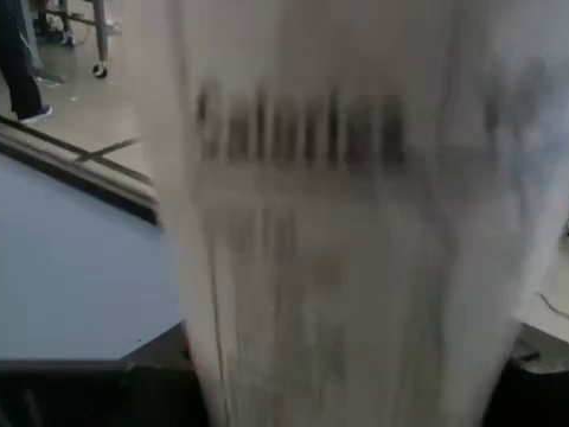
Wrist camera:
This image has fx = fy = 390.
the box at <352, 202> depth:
4.0 cm
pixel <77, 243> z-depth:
32.8 cm
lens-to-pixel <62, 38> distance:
352.2 cm
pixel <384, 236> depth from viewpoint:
4.1 cm
